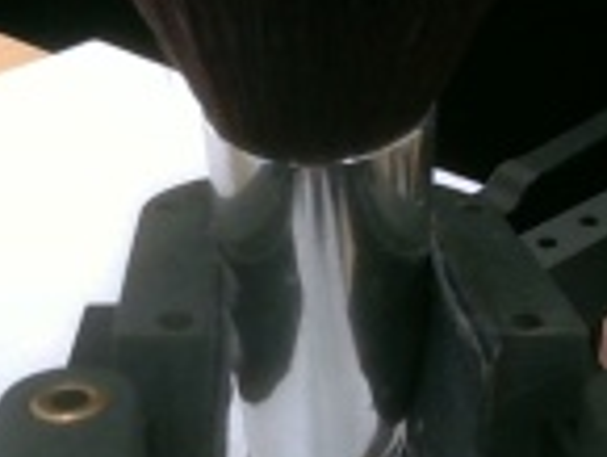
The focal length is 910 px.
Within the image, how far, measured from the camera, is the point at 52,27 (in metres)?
1.31

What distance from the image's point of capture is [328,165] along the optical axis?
7.7 cm

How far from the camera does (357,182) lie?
78mm

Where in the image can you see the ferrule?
(324, 371)

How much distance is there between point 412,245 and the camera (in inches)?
3.35

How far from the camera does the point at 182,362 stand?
7.5 cm

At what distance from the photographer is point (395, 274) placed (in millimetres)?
85

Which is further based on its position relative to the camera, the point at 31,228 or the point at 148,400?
the point at 31,228

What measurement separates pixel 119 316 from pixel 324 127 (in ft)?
0.08

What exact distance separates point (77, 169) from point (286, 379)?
0.36 metres

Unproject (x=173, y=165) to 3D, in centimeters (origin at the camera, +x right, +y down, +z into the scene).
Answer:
(-6.6, -3.2, 45.4)

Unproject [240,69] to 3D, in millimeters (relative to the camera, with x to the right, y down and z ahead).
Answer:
(-5, -13, 71)

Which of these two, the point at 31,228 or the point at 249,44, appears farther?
the point at 31,228

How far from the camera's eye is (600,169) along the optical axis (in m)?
0.19

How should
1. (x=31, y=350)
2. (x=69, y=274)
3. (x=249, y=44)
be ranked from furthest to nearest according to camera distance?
(x=69, y=274)
(x=31, y=350)
(x=249, y=44)

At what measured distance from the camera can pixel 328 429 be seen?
3.60 inches

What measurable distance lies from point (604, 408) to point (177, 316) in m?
0.04

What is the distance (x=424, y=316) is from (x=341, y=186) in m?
0.02
